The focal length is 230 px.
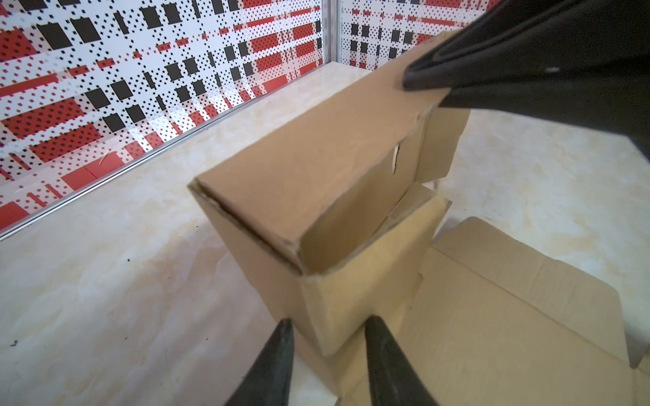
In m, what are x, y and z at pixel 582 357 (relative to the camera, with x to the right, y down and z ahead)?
(0.187, 0.109, 0.169)

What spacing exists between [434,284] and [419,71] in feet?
0.571

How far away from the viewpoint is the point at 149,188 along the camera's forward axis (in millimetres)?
288

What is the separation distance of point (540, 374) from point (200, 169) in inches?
15.36

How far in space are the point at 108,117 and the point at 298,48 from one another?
40.0 cm

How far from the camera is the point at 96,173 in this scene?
332 mm

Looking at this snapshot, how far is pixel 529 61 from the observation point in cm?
6.8

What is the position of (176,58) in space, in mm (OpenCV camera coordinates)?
(-246, -213, 366)

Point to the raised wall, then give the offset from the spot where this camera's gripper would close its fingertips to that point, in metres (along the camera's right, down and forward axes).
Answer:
(317, 176), offset (-0.003, -0.058, -0.025)

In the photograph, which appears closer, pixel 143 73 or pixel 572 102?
pixel 572 102

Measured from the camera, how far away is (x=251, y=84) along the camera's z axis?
1.603 feet

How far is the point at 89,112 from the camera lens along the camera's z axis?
308 mm

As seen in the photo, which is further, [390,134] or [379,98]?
[379,98]

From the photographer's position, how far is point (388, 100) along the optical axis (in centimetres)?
9.6

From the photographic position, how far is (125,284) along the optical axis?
20.8cm

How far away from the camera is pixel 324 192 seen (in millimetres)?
63

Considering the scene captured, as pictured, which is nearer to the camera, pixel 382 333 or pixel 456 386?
pixel 382 333

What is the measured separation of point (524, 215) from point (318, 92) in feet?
1.282
